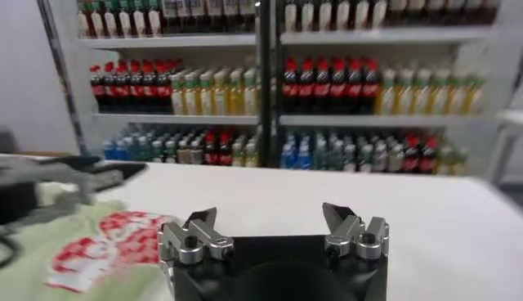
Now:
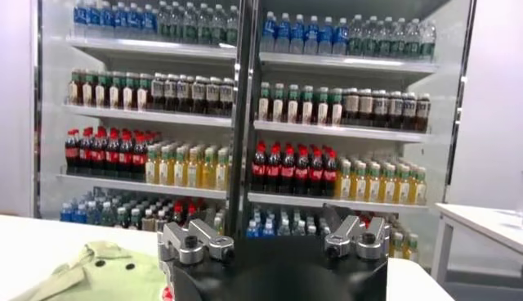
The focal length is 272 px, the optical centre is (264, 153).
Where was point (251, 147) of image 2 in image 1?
[279, 66]
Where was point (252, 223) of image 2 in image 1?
[286, 147]
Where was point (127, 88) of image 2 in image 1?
[137, 12]
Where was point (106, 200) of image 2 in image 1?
[141, 135]
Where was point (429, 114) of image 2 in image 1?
[500, 2]
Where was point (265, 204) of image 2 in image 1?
[298, 127]
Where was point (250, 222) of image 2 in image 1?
[284, 147]
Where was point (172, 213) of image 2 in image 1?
[206, 143]
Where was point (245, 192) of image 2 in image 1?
[277, 116]
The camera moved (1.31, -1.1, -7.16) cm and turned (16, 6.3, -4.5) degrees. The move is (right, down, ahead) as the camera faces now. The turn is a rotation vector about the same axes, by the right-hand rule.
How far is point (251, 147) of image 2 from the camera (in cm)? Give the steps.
Match in image 1: (279, 66)
Lens distortion: small
Without the rotation = (279, 66) rotated by (-16, -6.3, 4.5) degrees = (252, 145)
Parallax in y = 145 - 147 = -2 px, too small to triangulate
Depth by eye ≈ 132.7 cm
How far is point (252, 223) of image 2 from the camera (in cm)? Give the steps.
Match in image 1: (286, 147)
Lens distortion: small
Without the rotation = (286, 147) rotated by (-16, -6.3, 4.5) degrees = (253, 225)
Parallax in y = 225 - 223 = 2 px, too small to triangulate
Depth by eye ≈ 136.6 cm
